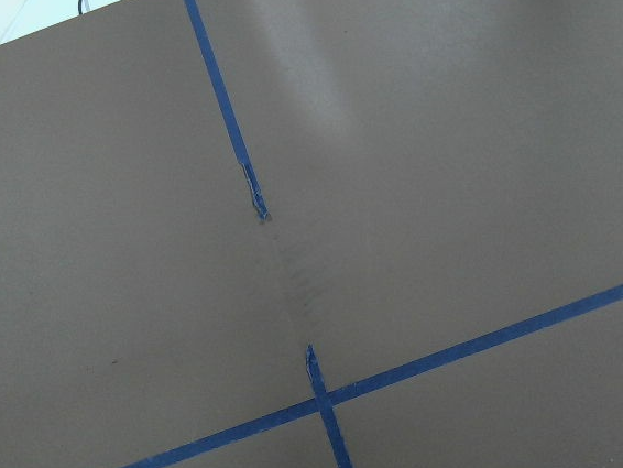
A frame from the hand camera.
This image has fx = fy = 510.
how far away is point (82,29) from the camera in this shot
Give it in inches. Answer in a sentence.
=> The z-distance from the camera to point (82,29) is 19.3in.
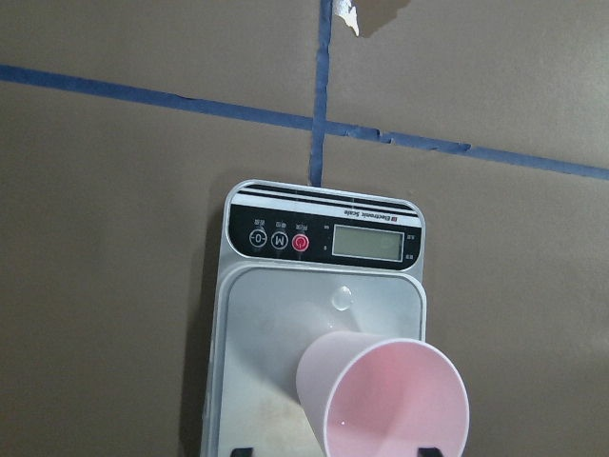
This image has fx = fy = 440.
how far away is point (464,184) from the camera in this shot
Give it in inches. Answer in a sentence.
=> The z-distance from the camera to point (464,184) is 14.3in.
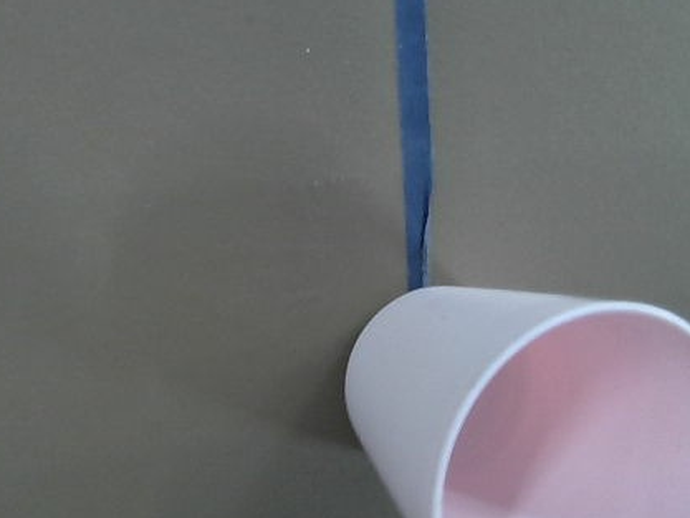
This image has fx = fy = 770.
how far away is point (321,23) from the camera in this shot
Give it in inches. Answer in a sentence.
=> The z-distance from the camera to point (321,23) is 8.8in.
